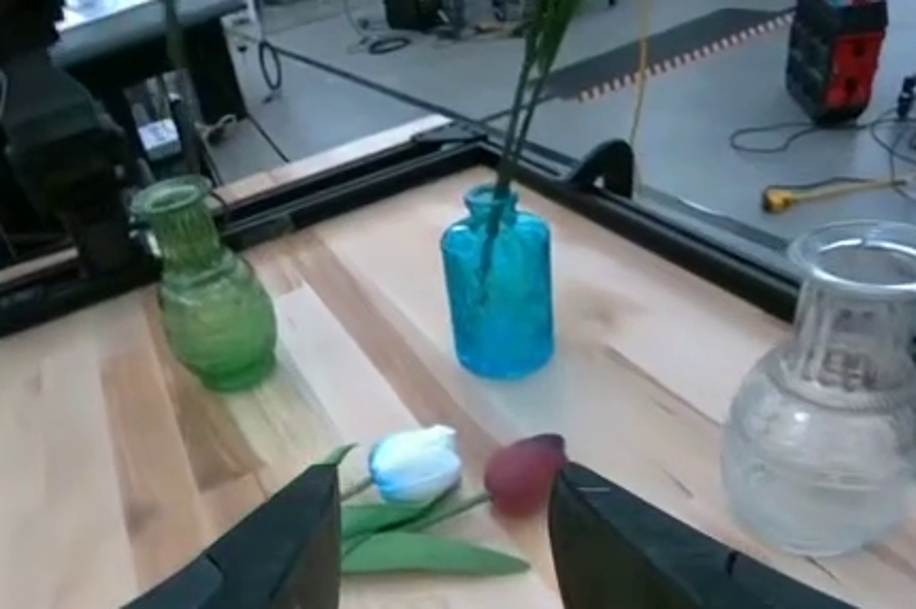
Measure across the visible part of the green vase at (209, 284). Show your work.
Physical size: about 13.7 cm
Opposite edges: (182, 178), (236, 388)
Size in the image = sqrt((236 - 182)^2 + (388 - 178)^2) = 217 px
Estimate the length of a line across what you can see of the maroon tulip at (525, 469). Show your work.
Physical size: about 3.7 cm
Opposite edges: (525, 439), (525, 516)
Size in the image = 516 - 439 = 77 px
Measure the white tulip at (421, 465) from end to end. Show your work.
Physical size: about 4.3 cm
Opposite edges: (372, 473), (458, 459)
Size in the image = sqrt((458 - 372)^2 + (473 - 459)^2) = 87 px
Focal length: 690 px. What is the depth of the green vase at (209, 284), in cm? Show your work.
Depth = focal length * physical size / size in the image = 690 * 13.7 / 217 = 43.6 cm
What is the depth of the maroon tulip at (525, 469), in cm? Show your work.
Depth = focal length * physical size / size in the image = 690 * 3.7 / 77 = 33.2 cm
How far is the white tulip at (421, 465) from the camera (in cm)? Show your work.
Depth = focal length * physical size / size in the image = 690 * 4.3 / 87 = 34.1 cm
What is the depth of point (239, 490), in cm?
39.1
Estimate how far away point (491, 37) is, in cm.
425.6
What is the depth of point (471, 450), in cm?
38.3
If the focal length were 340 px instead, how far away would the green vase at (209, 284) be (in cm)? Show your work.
Depth = focal length * physical size / size in the image = 340 * 13.7 / 217 = 21.5 cm
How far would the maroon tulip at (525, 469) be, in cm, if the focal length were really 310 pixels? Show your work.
Depth = focal length * physical size / size in the image = 310 * 3.7 / 77 = 14.9 cm
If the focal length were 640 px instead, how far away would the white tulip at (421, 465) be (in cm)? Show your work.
Depth = focal length * physical size / size in the image = 640 * 4.3 / 87 = 31.6 cm
